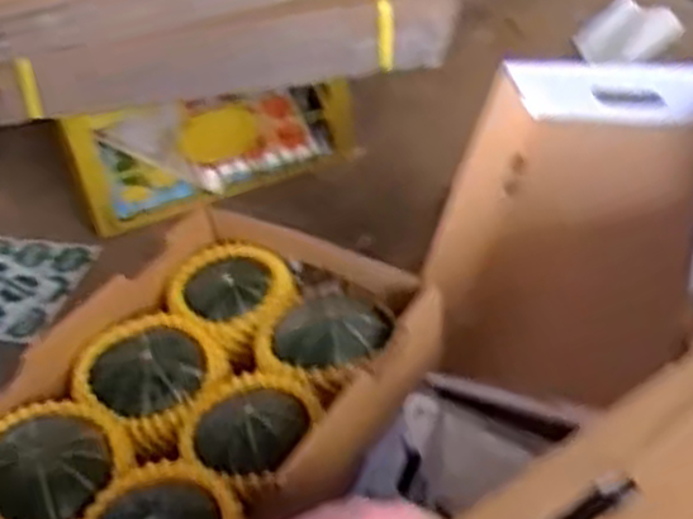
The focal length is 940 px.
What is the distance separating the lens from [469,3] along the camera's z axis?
1791mm

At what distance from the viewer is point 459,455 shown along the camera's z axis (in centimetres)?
94.6

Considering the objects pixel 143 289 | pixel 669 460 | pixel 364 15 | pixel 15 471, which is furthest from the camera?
pixel 364 15

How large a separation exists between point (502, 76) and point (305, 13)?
304 millimetres

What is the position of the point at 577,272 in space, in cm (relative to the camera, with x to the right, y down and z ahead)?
(25.3, 1.4, 105.1)

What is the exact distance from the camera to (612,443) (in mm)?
604

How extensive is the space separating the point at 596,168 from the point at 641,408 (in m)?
0.462

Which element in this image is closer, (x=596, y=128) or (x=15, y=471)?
(x=15, y=471)

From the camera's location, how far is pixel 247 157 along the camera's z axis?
4.702 feet

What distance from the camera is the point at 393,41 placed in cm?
124.2

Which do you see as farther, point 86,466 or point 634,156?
point 634,156

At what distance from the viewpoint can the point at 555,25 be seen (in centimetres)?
180.3

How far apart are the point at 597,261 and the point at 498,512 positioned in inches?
20.28

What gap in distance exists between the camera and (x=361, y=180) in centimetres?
143.2

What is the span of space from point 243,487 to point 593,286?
1.706ft

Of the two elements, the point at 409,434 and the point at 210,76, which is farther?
the point at 210,76

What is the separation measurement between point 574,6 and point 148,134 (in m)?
0.892

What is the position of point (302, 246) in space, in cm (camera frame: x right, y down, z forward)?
(-4.0, -1.3, 84.7)

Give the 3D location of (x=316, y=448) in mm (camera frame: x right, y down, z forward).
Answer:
(-22, 134, 676)

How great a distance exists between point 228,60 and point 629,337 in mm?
587

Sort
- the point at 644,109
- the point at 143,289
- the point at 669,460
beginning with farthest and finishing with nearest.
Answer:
the point at 644,109, the point at 143,289, the point at 669,460

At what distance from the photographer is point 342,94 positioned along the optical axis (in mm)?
1428

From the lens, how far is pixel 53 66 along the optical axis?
1146mm
